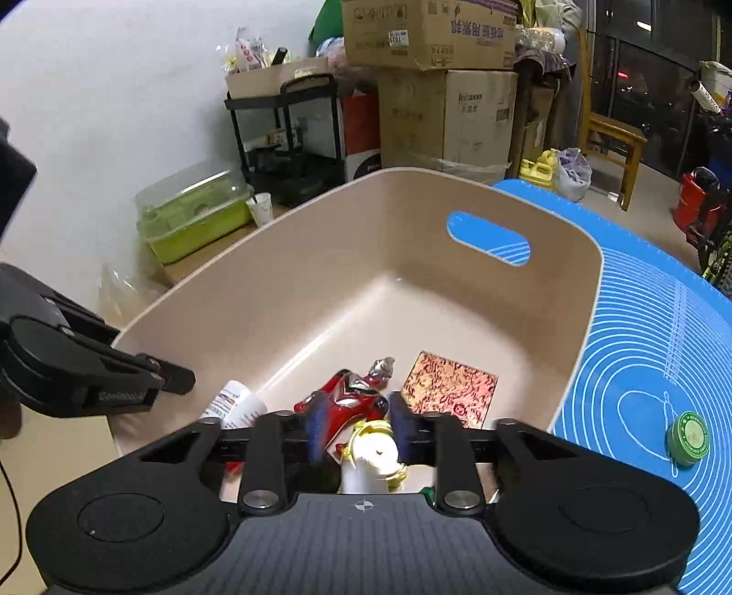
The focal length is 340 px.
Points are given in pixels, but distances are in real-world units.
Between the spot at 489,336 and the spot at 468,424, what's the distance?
Approx. 12.3 centimeters
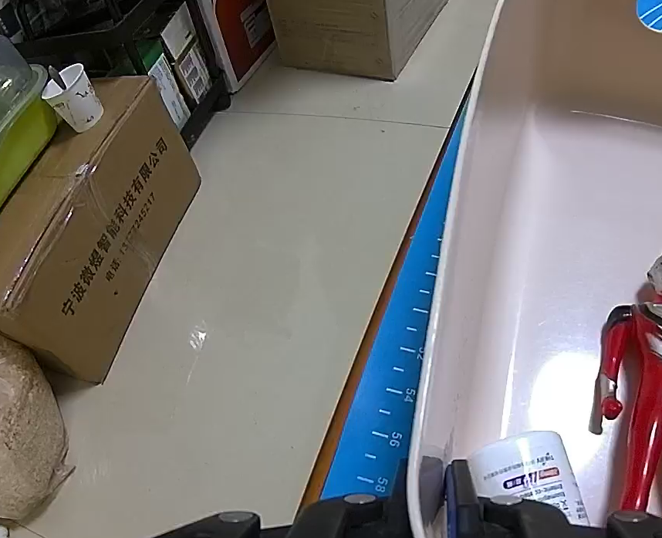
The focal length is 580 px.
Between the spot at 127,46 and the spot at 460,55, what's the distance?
Approx. 62.5 centimeters
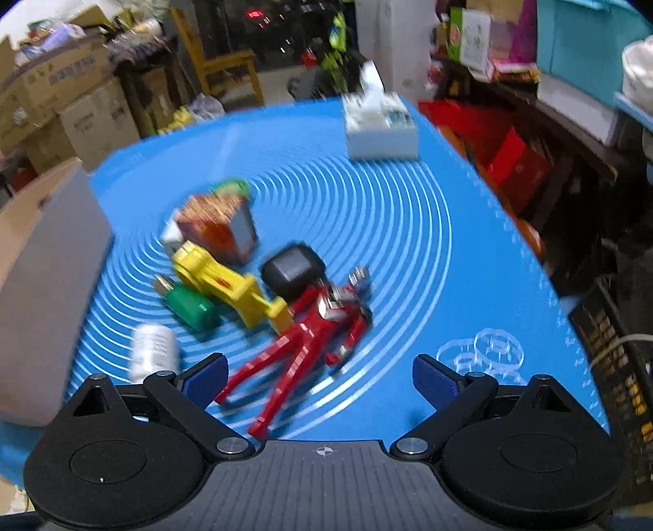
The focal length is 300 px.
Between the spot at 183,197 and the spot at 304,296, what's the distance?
Approx. 25.2 centimeters
